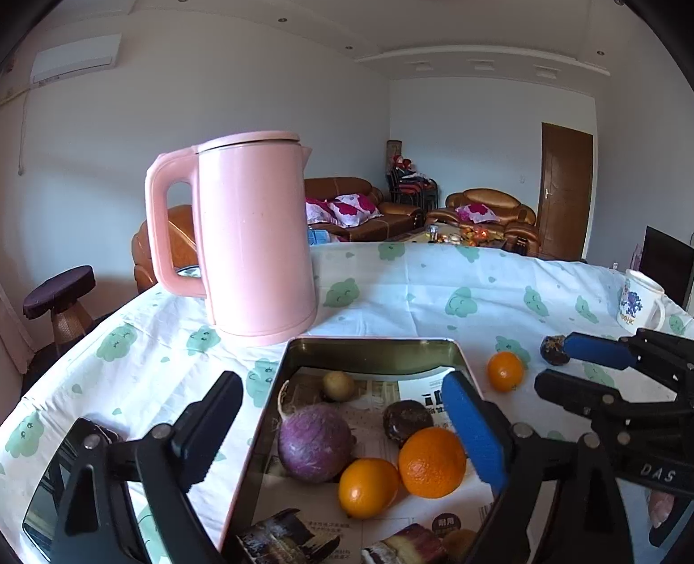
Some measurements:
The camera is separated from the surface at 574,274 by 388 mm.
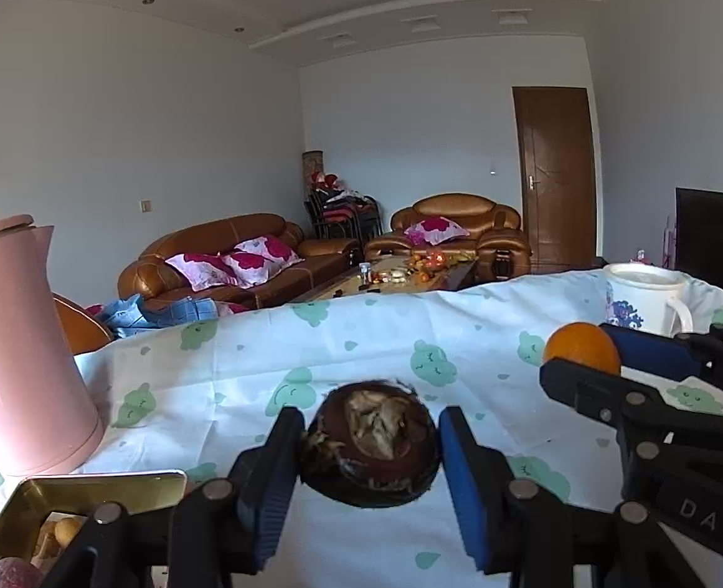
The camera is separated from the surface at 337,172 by 4593 mm.
